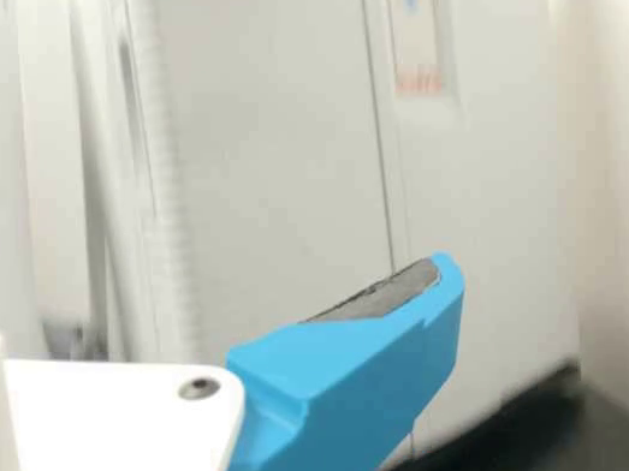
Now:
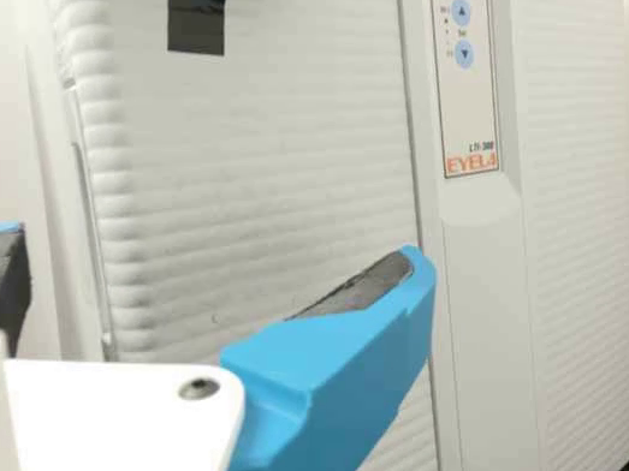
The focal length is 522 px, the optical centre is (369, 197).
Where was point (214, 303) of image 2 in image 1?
[222, 158]
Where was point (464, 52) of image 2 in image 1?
[411, 1]
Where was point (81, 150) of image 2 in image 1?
[128, 45]
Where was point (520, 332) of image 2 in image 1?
[463, 228]
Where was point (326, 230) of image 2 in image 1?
[304, 118]
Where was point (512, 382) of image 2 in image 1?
[458, 267]
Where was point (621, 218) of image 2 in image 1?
[550, 152]
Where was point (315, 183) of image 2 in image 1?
[296, 82]
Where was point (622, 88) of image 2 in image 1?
[546, 46]
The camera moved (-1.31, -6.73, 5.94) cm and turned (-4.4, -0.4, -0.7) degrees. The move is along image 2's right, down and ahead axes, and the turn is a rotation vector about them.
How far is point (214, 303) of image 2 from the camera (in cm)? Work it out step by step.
Same point in image 1: (222, 158)
Lens distortion: small
With the camera's turn undone = (222, 158) rotated by (4.4, 0.4, 0.7) degrees = (225, 116)
Disparity in y = 116 - 303 = -187 px
Pixels from centre = 116 - 197 = -81 px
Depth = (focal length * move down - pixels from centre * move ahead) / disparity = (522 * (-6.73) - (-81) * 5.94) / (-187) = (-3513.06 - (-481.14)) / (-187) = -3031.92 / (-187) = 16.2 cm
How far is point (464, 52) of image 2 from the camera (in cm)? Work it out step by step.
Same point in image 1: (411, 1)
Lens distortion: small
With the camera's turn undone = (411, 1) rotated by (4.4, 0.4, 0.7) degrees = (419, -46)
Disparity in y = -46 - 52 = -98 px
Pixels from centre = -46 - 197 = -243 px
Depth = (focal length * move down - pixels from centre * move ahead) / disparity = (522 * (-6.73) - (-243) * 5.94) / (-98) = (-3513.06 - (-1443.42)) / (-98) = -2069.64 / (-98) = 21.1 cm
